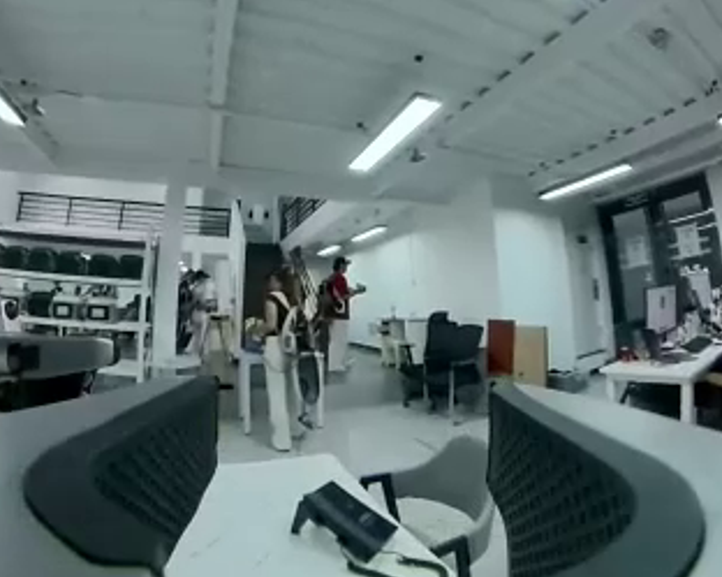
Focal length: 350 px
Prompt: how far away is the chair located at (436, 487) from the surface at (121, 374)
(Unit: meters)
Response: 2.97 m

Prompt: Do you think the surface at (635, 216) or the chair located at (436, 487) is closer to the camera?
Response: the chair located at (436, 487)

Prompt: What is the depth separation between the surface at (524, 49) and the surface at (121, 267), the farther of the two in meters?
Response: 1.08 m

Prompt: Report the point-to-point distance between the surface at (524, 49) and the surface at (433, 395). (Unit: meters)
Response: 3.53 m

Prompt: how far is it the surface at (658, 195) to the surface at (121, 267)
(Unit: meters)
Response: 6.92 m

Prompt: The surface at (121, 374) — depth in meters?
Response: 2.88 m

